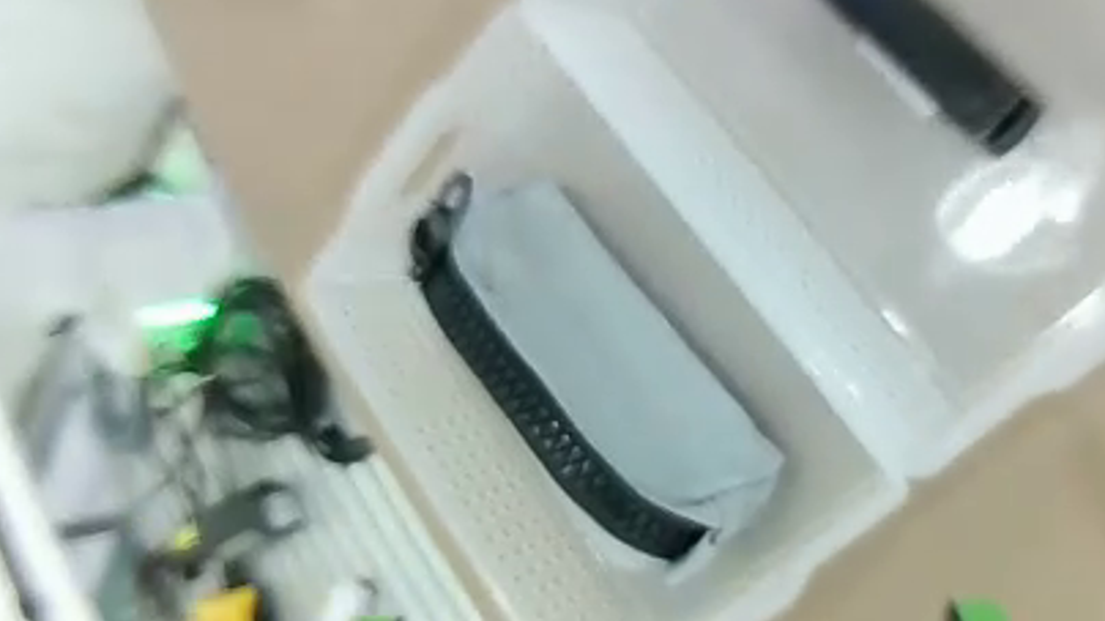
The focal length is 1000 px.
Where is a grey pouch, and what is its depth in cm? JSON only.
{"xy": [586, 367], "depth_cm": 49.7}
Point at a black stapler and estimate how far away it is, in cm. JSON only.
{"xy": [914, 39], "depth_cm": 38.9}
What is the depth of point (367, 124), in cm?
60.3
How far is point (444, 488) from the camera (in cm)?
50.6
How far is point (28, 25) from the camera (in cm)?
157.6
